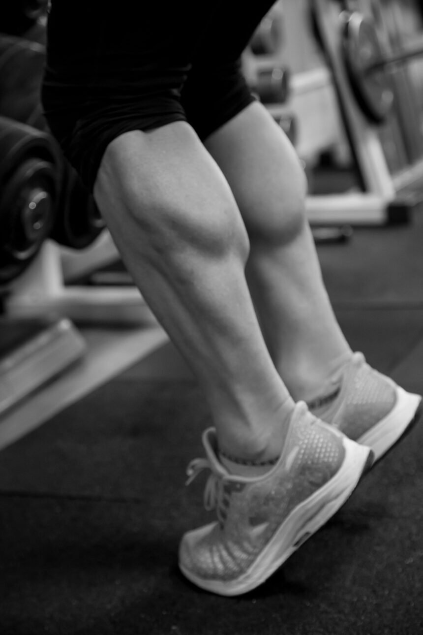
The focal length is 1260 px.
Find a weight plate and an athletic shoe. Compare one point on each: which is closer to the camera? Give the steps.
Weight plate: at (365, 68), depth ≈ 403.2 cm
Athletic shoe: at (268, 505), depth ≈ 146.0 cm
Depths: 146.0 < 403.2
Closer: athletic shoe
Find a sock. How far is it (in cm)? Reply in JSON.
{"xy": [246, 465], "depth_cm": 148.1}
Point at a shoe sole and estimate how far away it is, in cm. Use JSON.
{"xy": [297, 525], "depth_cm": 145.5}
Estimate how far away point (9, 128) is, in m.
2.138
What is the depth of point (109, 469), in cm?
191.6
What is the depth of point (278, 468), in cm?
145.6
